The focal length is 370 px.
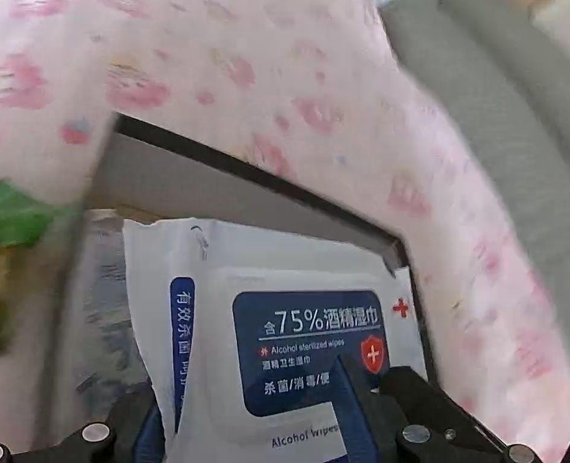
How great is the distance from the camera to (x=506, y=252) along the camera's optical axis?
24.19 inches

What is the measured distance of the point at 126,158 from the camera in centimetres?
25.3

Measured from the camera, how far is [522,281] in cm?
58.6

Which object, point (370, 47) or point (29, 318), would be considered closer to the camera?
point (29, 318)

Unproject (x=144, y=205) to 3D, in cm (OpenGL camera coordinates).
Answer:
(-10.6, 2.1, -26.8)

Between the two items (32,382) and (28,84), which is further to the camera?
(28,84)

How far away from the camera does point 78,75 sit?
0.337 meters

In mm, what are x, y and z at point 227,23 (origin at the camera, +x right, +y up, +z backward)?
(-99, 393, -615)

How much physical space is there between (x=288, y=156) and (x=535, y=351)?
53.0 cm

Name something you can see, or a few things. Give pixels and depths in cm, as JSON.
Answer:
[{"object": "grey sofa", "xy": [528, 116], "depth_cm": 73.6}, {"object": "open black box", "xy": [232, 164], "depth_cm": 28.9}]

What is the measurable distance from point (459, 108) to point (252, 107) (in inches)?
23.16

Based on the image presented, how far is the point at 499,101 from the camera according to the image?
77.8 centimetres

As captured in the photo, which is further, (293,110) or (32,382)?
(293,110)

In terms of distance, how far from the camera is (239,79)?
1.732 feet

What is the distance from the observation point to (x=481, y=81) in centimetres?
82.4

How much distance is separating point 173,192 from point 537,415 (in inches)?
24.50

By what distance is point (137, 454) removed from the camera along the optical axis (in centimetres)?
6.7

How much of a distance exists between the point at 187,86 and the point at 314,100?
0.224 m
